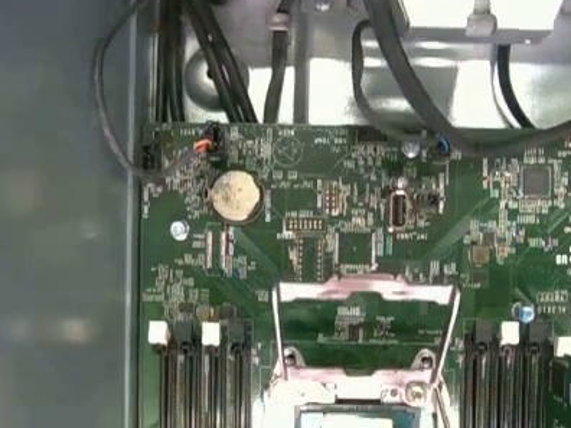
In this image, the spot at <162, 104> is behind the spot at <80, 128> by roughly 0.06 m.
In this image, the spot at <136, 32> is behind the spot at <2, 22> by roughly 0.09 m.
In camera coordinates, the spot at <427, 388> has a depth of 0.23 m.
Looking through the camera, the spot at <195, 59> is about 0.26 m away.
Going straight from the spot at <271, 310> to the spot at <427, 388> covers 0.07 m.
